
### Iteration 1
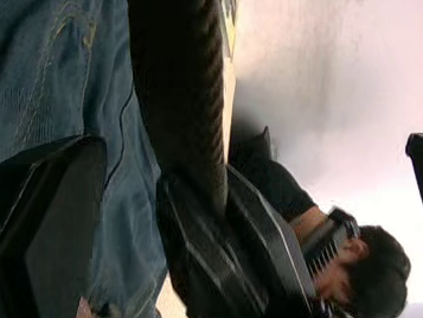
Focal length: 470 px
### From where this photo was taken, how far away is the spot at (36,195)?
7.1 centimetres.

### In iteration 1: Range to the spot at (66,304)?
7.8 centimetres.

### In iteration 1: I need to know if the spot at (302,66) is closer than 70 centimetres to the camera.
No.


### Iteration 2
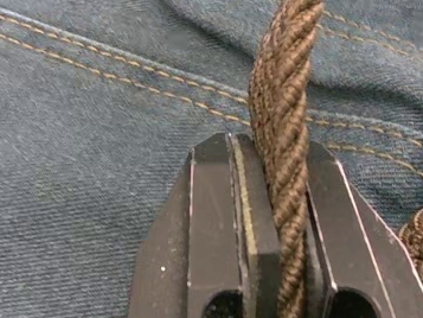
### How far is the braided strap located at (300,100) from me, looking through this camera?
6.7 centimetres.

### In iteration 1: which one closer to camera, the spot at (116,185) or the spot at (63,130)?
The spot at (63,130).


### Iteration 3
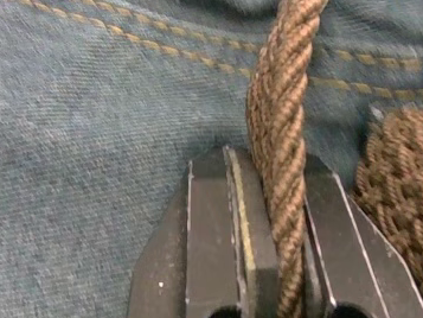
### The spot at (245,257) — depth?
6.1 centimetres.

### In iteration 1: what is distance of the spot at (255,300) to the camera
13.9 centimetres.


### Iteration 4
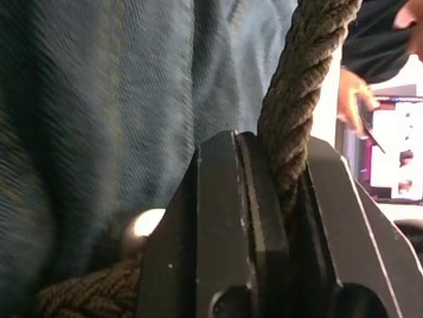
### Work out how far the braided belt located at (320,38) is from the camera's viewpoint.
7.0 centimetres.

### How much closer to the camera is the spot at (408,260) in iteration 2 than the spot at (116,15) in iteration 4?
4.6 centimetres.

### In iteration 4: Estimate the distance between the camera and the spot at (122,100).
11.0 centimetres.

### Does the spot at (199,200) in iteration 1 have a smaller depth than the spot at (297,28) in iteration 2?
No.

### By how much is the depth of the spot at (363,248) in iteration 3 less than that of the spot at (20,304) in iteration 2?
3.2 centimetres.

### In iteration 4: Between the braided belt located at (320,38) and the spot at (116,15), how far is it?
5.5 centimetres.

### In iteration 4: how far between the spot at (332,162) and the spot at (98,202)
5.1 centimetres.

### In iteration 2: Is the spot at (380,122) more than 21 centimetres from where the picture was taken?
No.

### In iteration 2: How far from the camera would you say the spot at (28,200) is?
10.5 centimetres.

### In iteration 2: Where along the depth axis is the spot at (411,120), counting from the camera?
10.4 centimetres.

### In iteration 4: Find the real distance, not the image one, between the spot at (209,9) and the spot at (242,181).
10.0 centimetres.

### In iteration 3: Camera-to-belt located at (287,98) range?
6.9 centimetres.

